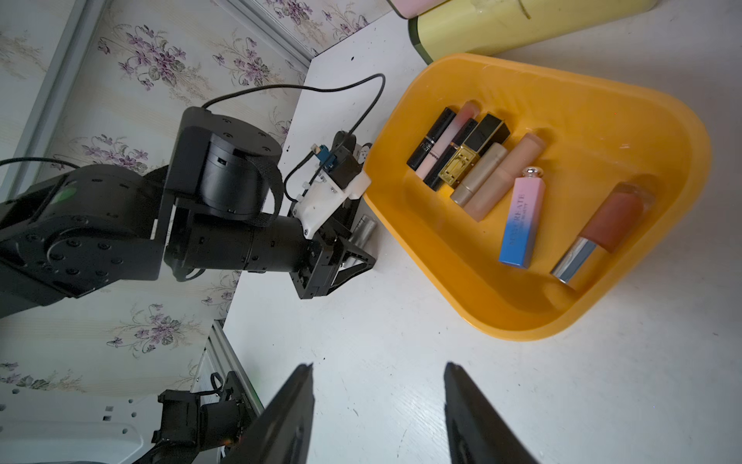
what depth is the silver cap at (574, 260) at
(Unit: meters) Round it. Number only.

0.18

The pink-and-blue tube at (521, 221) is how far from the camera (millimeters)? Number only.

213

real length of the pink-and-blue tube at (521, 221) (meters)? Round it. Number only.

0.08

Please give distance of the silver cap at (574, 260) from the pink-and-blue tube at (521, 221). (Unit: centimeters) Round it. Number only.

5

